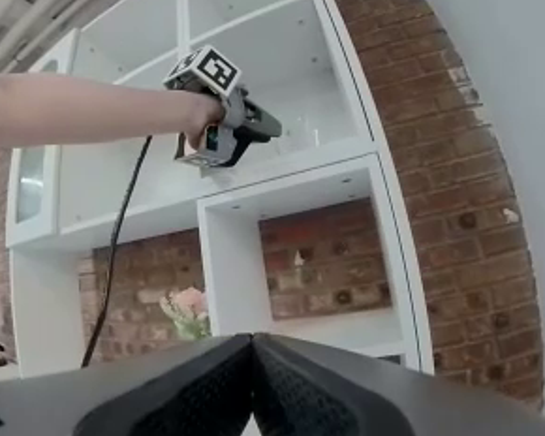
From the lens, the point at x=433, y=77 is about 24.9 inches away.
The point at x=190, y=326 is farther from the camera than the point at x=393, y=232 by 8.8 inches.
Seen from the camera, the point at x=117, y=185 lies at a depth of 30.6 inches.
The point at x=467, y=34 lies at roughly 21.0 inches from the camera.
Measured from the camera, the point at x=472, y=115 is 23.4 inches away.
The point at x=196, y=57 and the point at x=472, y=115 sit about 25.6 inches from each other.
